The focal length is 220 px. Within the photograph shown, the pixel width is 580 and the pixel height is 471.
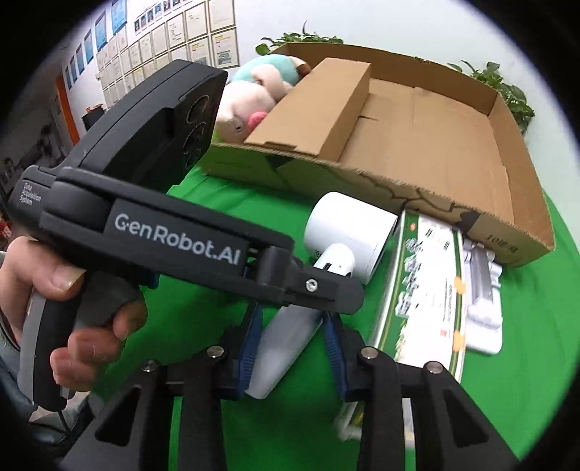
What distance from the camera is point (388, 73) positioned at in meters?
0.310

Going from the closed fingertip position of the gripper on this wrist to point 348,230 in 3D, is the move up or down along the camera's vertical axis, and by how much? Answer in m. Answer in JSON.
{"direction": "up", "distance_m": 0.049}

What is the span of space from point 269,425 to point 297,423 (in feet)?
0.058

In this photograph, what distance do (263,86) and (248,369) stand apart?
0.951ft

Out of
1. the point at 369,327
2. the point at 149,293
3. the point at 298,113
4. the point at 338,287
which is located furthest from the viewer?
the point at 298,113

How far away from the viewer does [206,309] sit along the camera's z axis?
0.168 meters

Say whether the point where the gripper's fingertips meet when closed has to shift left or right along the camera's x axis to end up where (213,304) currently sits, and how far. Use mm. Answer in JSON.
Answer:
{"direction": "left", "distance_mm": 67}

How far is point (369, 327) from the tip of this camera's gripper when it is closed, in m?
0.062

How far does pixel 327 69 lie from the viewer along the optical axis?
254 millimetres

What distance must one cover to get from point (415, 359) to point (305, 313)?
70mm

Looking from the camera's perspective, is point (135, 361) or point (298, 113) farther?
point (298, 113)

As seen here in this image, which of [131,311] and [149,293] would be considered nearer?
[131,311]

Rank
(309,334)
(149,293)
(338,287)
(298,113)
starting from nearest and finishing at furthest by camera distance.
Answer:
(338,287) < (309,334) < (149,293) < (298,113)

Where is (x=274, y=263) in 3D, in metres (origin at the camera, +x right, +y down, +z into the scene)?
(-0.006, 0.004, 0.070)

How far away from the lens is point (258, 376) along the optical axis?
108 millimetres

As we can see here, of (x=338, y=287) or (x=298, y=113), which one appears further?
(x=298, y=113)

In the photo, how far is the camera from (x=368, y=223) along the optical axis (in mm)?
141

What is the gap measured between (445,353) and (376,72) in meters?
0.480

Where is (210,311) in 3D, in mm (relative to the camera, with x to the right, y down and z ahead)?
(-67, 49, 167)

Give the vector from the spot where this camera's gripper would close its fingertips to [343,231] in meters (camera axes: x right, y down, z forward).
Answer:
(0.032, -0.049, 0.014)

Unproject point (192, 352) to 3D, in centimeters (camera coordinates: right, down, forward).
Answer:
(-7.7, 7.8, 14.4)

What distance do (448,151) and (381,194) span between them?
7.05 inches

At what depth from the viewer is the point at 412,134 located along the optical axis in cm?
25.8

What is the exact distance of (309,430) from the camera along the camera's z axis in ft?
0.350

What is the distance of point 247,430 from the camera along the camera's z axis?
10.7cm

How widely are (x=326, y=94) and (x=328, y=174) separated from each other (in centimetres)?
12.8

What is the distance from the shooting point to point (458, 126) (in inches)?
10.08
